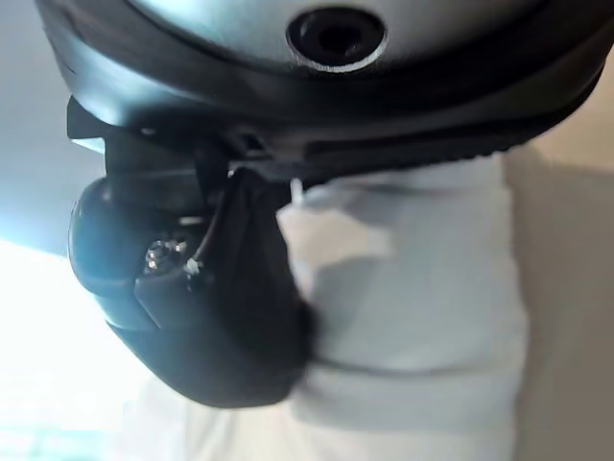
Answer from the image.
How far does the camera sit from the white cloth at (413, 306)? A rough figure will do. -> The white cloth at (413, 306) is at a depth of 9 centimeters.
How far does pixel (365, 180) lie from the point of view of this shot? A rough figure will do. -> From the lens, pixel (365, 180) is about 9 centimeters away.
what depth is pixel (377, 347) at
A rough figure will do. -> The camera is separated from pixel (377, 347) by 9 centimeters.
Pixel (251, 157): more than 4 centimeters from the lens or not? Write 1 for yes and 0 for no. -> 1
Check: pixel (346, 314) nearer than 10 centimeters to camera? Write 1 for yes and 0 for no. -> 1
